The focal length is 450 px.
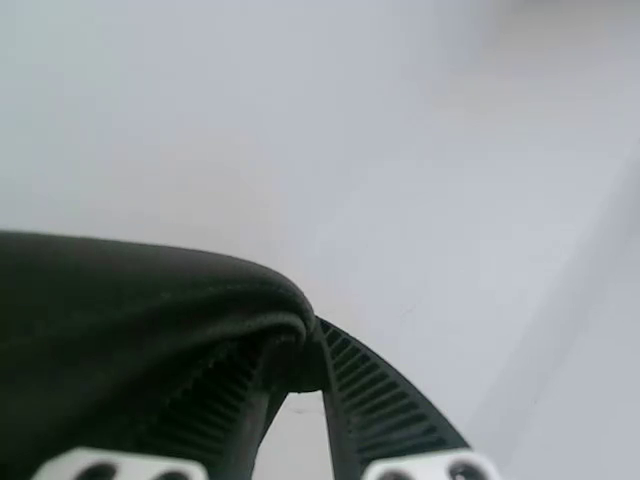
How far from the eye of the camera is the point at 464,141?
2.389 ft

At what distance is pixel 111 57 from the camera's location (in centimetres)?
48.1

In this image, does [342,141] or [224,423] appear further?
[342,141]

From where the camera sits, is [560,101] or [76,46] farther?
[560,101]

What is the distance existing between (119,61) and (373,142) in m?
0.372

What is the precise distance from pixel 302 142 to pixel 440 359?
34.9 centimetres

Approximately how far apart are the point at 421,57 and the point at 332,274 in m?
0.371

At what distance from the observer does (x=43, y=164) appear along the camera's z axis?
1.548 feet

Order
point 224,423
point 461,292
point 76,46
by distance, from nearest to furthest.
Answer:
point 224,423 → point 76,46 → point 461,292

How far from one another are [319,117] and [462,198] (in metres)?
0.249

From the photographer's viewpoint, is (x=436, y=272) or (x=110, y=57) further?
(x=436, y=272)

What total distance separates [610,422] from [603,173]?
352 mm

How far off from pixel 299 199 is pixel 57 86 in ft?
1.053

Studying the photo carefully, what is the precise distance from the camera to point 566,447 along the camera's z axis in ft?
1.770

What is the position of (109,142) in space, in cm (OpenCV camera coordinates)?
(-22.7, -10.3, 50.0)

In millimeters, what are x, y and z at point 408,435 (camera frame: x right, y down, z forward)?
(17, 37, 84)

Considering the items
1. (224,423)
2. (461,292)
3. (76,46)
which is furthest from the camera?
(461,292)

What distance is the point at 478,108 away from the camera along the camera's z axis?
0.750m

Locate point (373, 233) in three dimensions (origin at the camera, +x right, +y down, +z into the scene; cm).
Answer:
(8.6, -0.5, 68.4)

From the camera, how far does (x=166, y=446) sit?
0.078 metres

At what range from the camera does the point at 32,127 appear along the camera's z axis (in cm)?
45.9

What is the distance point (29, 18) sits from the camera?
43.7 cm

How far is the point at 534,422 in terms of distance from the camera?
559mm
